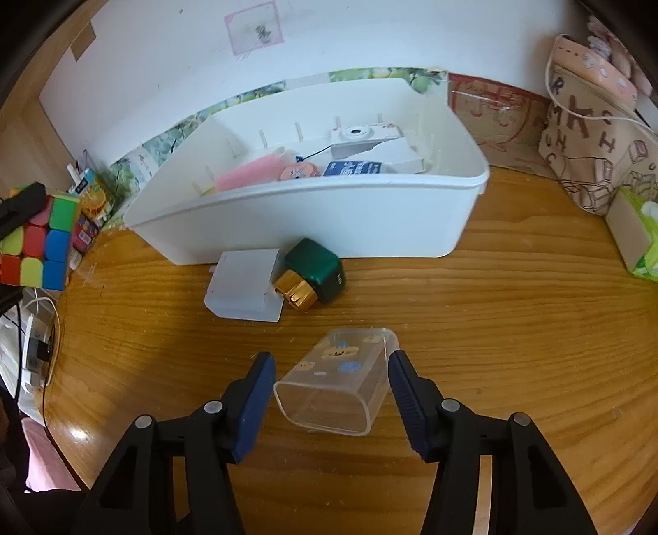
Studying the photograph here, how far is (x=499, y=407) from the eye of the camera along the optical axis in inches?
5.16

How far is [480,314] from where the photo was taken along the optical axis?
16.7cm

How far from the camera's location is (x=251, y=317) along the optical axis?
0.188m

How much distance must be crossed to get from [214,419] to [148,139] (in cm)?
50.7

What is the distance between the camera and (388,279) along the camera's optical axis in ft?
0.640

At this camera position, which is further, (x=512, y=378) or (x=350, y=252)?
(x=350, y=252)

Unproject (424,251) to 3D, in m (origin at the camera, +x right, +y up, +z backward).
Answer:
(0.070, 0.030, -0.186)

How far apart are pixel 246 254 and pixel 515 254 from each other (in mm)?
233

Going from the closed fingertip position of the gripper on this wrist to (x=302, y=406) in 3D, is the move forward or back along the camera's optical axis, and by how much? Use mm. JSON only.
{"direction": "forward", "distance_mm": 20}

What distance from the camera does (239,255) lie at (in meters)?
0.195

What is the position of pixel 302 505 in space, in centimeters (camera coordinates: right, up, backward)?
(-2.0, -14.1, -12.2)

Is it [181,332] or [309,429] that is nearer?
[309,429]

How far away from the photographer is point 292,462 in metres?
0.139

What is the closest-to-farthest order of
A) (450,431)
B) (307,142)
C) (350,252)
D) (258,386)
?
1. (450,431)
2. (258,386)
3. (350,252)
4. (307,142)

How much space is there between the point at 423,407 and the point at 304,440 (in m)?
0.106

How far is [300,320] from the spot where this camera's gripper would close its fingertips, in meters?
0.068

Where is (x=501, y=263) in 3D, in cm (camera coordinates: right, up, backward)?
(14.5, 2.4, -18.3)

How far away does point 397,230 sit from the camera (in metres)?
0.168

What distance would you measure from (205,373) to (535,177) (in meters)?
0.432

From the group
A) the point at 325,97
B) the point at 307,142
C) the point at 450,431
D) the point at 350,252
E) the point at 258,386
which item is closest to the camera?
the point at 450,431

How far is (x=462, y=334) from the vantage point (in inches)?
6.39

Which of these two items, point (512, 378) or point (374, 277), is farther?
point (374, 277)

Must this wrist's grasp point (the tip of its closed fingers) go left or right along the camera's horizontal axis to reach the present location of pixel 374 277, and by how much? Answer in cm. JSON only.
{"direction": "right", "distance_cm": 3.1}

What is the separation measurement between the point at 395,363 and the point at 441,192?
98 millimetres

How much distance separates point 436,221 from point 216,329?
19.2cm

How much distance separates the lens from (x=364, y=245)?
0.188 m

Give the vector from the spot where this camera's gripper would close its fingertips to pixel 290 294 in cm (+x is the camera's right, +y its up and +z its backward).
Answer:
(-3.0, 3.4, -3.9)
